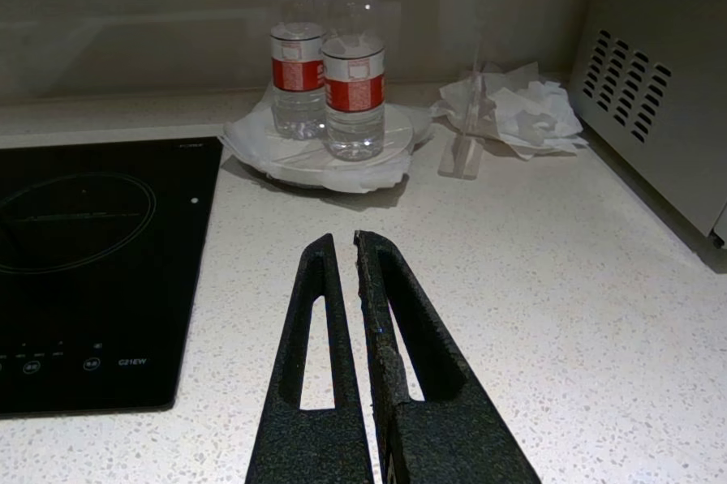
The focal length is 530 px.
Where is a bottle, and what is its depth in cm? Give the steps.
Location: (354, 49)
Edges: (324, 65), (384, 65)
Apparent span = 384 − 324 = 60 px
Physical span ≈ 5.9 cm
Distance from the camera = focal length × physical span ÷ apparent span = 530 × 5.9 ÷ 60 = 52.1 cm
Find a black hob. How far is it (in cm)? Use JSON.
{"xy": [19, 317], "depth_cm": 44.8}
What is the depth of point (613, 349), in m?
0.407
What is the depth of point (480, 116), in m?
0.639
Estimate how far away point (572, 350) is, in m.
0.407
